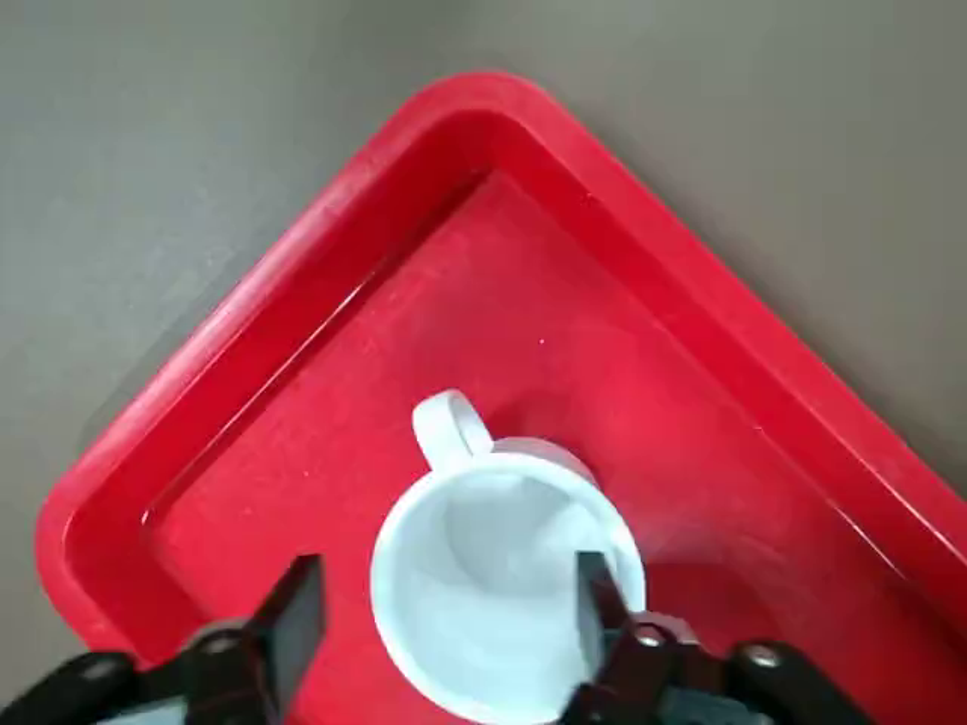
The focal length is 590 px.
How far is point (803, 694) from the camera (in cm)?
8.7
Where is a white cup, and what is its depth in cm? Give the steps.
Pixel: (506, 580)
Endpoints: (427, 697), (561, 452)
Size in the image = √((561 - 427)² + (697 - 452)²) = 279 px
Actual size ≈ 9.2 cm
Depth = focal length × actual size / size in the image = 590 × 9.2 / 279 = 19.5 cm
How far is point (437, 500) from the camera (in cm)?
18.2
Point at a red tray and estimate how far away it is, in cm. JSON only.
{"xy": [274, 393], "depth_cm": 24.0}
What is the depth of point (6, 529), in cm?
26.1
